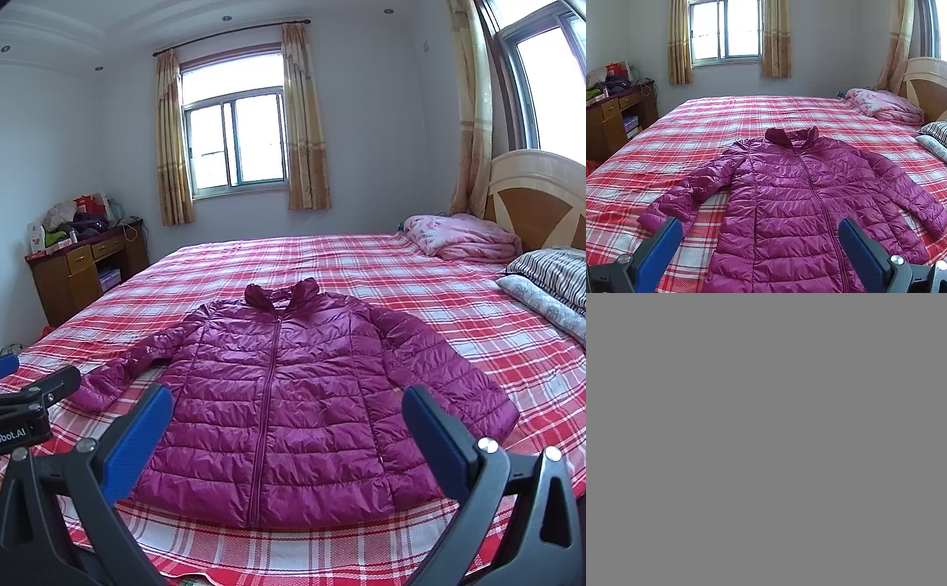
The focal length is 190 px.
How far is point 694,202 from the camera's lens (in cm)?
39.3

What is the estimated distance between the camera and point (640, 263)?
0.056 m

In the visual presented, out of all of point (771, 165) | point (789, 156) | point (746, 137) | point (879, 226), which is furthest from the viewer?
point (746, 137)

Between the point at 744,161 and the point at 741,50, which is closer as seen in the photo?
the point at 744,161

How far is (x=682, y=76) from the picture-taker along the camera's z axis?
83.32 inches

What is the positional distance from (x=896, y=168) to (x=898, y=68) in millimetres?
1286

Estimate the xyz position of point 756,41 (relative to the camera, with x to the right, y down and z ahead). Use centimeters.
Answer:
(-11.1, -135.3, 215.3)

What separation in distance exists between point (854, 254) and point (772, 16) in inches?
94.14

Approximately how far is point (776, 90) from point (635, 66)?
2044 mm

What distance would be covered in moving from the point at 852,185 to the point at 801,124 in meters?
0.523

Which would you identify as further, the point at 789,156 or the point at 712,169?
the point at 789,156

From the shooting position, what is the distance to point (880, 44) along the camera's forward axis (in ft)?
5.108

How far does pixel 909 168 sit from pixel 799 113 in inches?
26.89

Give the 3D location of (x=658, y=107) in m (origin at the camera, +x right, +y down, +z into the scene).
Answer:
(-1.527, -0.599, 2.343)

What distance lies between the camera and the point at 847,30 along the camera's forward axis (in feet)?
6.415

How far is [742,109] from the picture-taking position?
3.826ft

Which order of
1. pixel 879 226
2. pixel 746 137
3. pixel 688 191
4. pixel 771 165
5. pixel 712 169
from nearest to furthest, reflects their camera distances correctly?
pixel 879 226, pixel 688 191, pixel 712 169, pixel 771 165, pixel 746 137

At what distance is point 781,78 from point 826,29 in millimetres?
916

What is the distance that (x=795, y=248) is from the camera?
0.291 metres

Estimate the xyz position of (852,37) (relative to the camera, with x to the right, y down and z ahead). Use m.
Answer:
(1.129, -1.457, 1.986)

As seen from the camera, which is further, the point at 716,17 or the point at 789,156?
the point at 716,17

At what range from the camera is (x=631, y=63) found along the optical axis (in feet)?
6.628

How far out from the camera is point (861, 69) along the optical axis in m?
2.146
